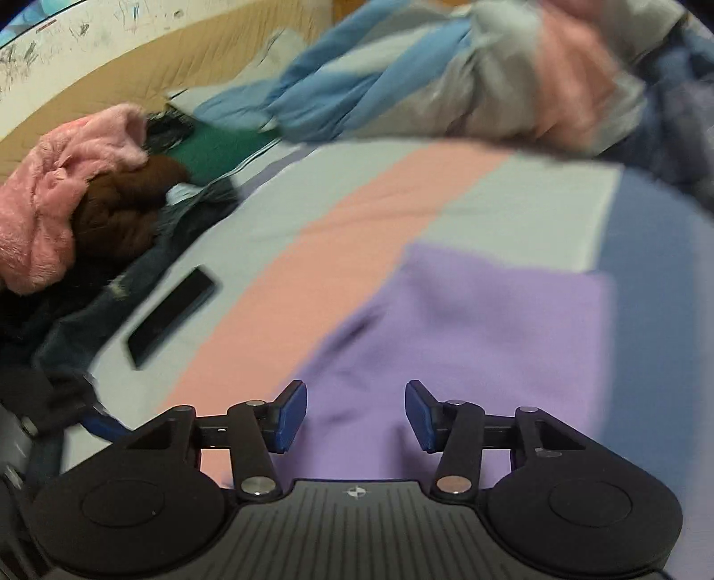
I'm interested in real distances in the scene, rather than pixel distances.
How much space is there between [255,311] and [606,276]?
383mm

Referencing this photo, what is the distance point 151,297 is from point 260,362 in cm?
26.9

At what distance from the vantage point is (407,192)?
1.466ft

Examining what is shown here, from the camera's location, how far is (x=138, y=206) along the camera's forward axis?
0.42m

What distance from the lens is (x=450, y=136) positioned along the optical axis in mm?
561

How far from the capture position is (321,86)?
0.58 metres

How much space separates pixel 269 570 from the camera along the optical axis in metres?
0.04

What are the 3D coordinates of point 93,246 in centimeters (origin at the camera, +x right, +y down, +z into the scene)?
(-37.5, -9.1, 34.6)

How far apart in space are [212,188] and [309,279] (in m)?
0.27

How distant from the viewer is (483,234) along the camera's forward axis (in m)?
0.35

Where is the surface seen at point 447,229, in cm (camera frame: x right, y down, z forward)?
(10.3, -9.6, 37.3)

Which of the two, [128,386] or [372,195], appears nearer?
[128,386]

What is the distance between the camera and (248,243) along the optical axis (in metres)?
0.45

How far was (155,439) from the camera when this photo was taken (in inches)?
2.77

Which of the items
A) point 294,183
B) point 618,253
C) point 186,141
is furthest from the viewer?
point 186,141

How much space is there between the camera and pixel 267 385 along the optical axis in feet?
0.95

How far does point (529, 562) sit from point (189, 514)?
57mm

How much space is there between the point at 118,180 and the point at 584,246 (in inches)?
25.00

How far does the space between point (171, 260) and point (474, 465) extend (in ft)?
1.76

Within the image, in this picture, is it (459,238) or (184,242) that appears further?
(184,242)

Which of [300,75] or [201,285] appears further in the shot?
[300,75]

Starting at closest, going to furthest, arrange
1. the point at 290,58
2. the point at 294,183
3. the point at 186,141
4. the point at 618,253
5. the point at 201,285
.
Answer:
the point at 618,253
the point at 201,285
the point at 294,183
the point at 186,141
the point at 290,58

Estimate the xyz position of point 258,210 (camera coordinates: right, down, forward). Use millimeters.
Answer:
(-169, -165, 511)
